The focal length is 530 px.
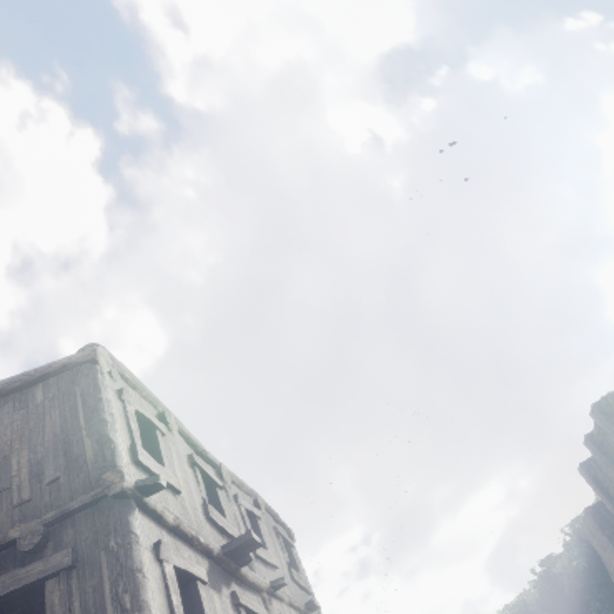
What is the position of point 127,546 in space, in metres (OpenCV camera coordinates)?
(-1.93, 2.69, 6.32)

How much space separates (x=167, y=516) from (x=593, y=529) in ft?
146

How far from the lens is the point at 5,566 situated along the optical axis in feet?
22.0

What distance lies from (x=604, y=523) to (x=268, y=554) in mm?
38547

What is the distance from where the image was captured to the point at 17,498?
23.7ft

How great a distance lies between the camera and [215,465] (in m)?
11.9

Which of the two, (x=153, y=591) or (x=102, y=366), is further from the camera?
(x=102, y=366)

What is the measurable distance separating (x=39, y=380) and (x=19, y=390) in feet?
1.11

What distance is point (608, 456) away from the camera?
32027 mm

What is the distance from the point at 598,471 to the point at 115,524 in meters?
37.9

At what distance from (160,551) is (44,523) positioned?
137cm

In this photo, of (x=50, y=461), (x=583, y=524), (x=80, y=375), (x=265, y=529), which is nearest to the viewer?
(x=50, y=461)

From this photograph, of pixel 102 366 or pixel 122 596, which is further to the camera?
pixel 102 366

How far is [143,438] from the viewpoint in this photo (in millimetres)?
9354

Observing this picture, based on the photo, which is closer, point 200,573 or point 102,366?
point 200,573

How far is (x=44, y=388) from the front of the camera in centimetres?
863

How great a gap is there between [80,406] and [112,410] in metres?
0.44

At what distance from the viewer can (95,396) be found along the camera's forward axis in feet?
26.5

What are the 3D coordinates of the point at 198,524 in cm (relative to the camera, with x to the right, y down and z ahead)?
(-164, 353, 893)

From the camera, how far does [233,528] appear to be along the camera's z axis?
10385mm

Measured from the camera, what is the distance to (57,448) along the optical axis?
753 cm

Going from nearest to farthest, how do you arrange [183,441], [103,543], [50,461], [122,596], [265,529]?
[122,596], [103,543], [50,461], [183,441], [265,529]

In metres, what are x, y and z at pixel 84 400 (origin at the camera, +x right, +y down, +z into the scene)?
(-3.06, 1.34, 8.09)
